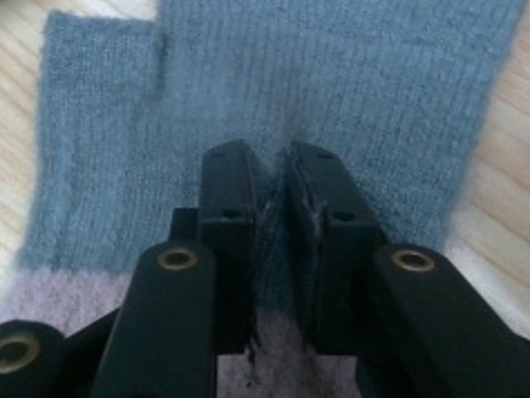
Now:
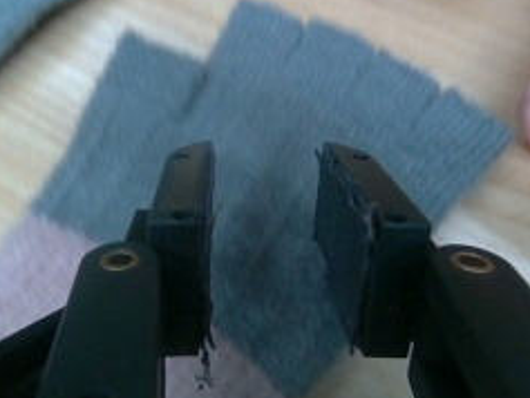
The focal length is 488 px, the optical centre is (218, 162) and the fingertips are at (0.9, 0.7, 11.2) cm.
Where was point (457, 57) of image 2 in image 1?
[527, 83]
